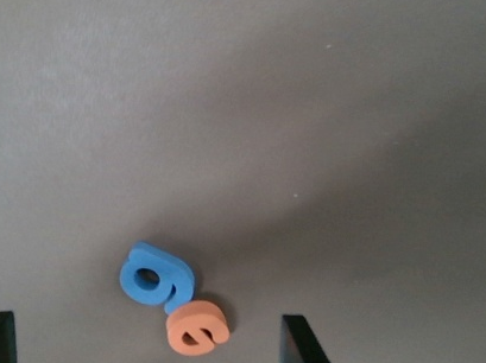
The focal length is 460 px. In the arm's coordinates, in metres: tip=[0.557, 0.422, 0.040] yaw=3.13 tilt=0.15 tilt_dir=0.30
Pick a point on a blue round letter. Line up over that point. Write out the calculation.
Blue round letter: at (157, 276)
Where the gripper would land: (167, 283)
Gap right in the image ~ -0.006 m
Gap up in the image ~ -0.001 m
Image right, in the arm's axes = (cos(yaw), sin(yaw)) = (cos(3.13), sin(3.13)) = (-1.000, 0.012)
Image up, in the arm's axes = (-sin(yaw), cos(yaw)) = (-0.012, -1.000)
Move = gap right * image right + gap up * image up = -0.006 * (-1.000, 0.012) + (-0.001) * (-0.012, -1.000) = (0.006, 0.001) m
Target = tip + move = (0.557, 0.422) + (0.006, 0.001) = (0.563, 0.423) m
Distance to move = sqrt(0.006**2 + 0.001**2) = 0.006 m
Already lined up (within 0.02 m)? 0.006 < 0.02, so yes
